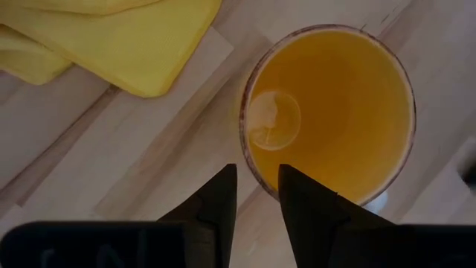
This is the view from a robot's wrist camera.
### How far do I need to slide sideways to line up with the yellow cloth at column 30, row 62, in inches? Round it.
left: 6

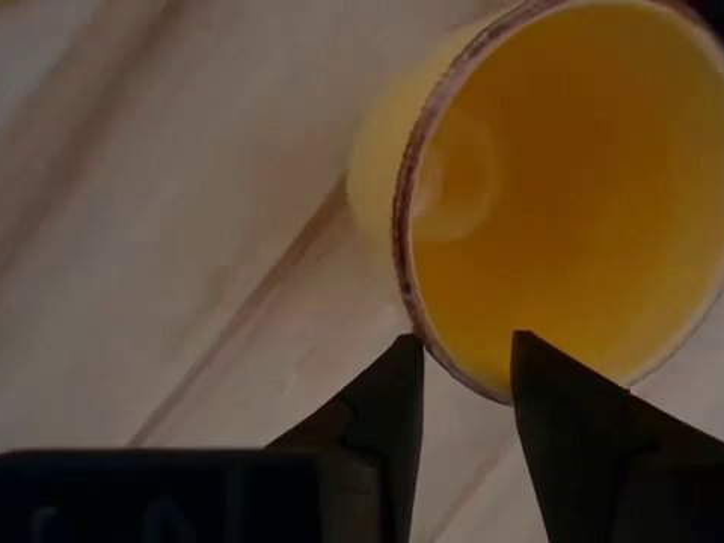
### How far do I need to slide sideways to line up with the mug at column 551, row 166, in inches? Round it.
right: 1

